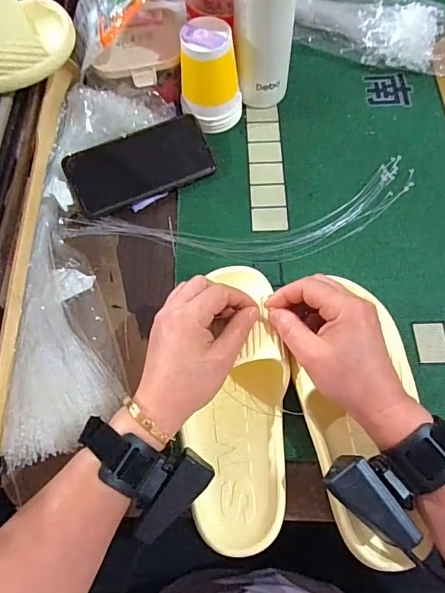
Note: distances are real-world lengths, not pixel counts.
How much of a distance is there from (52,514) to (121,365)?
0.506 ft

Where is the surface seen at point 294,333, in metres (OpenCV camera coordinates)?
(0.057, 0.029, 0.340)

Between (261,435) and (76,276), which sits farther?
(76,276)

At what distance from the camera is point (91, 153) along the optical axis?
0.489 meters

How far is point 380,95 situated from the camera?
54.1 cm

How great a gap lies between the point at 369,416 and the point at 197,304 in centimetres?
15.0

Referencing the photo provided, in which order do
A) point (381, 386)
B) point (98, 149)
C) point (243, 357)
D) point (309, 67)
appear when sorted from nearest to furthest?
point (381, 386) < point (243, 357) < point (98, 149) < point (309, 67)

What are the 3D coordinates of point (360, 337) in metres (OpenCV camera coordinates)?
(0.101, 0.030, 0.317)

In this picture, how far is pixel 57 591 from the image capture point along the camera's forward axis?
0.889 feet

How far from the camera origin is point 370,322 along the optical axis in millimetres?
321

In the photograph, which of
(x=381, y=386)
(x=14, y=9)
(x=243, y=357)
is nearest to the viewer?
(x=381, y=386)

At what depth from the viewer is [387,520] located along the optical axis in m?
0.304

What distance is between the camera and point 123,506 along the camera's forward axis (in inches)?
12.37

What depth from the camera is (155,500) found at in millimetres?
322

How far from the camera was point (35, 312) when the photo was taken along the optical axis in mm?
423

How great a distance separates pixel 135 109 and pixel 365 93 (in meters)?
0.286

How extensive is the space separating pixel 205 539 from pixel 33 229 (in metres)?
0.338

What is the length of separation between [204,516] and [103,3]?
543 millimetres

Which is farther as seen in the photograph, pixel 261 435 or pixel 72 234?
pixel 72 234

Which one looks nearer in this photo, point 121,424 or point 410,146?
point 121,424

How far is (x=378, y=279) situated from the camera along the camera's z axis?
0.444 meters

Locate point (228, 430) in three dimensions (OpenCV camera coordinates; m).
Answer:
(0.005, 0.117, 0.377)

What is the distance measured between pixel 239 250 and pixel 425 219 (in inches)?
8.13
